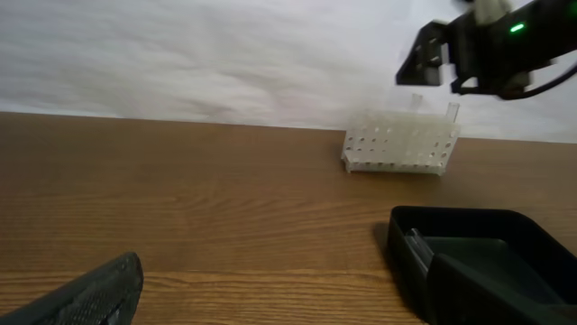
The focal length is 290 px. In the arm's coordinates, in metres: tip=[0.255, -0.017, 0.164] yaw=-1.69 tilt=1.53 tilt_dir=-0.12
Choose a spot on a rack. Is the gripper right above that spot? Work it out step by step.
Rack: at (400, 144)
Going straight down, the gripper lands: below the image
Gap right in the image ≈ 0.195 m
Gap up in the image ≈ 0.379 m
Image right, in the arm's axes = (cos(yaw), sin(yaw)) = (cos(-1.69), sin(-1.69)) = (-0.119, -0.993)
Image up, in the arm's axes = (-sin(yaw), cos(yaw)) = (0.993, -0.119)
Move = gap right × image right + gap up × image up = 0.195 × (-0.119, -0.993) + 0.379 × (0.993, -0.119) = (0.353, -0.239) m
New position = tip + move = (0.255, -0.017) + (0.353, -0.239) = (0.608, -0.256) m
Distance to move = √(0.353² + (-0.239)²) = 0.426 m
Lined up (within 0.02 m)? 0.426 ≥ 0.02, so no
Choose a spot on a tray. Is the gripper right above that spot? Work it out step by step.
Tray: at (451, 229)
Going straight down, the gripper lands: below the image
Gap right in the image ≈ 0.224 m
Gap up in the image ≈ 0.224 m
Image right, in the arm's axes = (cos(yaw), sin(yaw)) = (cos(-1.69), sin(-1.69)) = (-0.119, -0.993)
Image up, in the arm's axes = (-sin(yaw), cos(yaw)) = (0.993, -0.119)
Move = gap right × image right + gap up × image up = 0.224 × (-0.119, -0.993) + 0.224 × (0.993, -0.119) = (0.196, -0.249) m
New position = tip + move = (0.255, -0.017) + (0.196, -0.249) = (0.451, -0.266) m
Distance to move = √(0.196² + (-0.249)²) = 0.317 m
Lined up (within 0.02 m)? 0.317 ≥ 0.02, so no
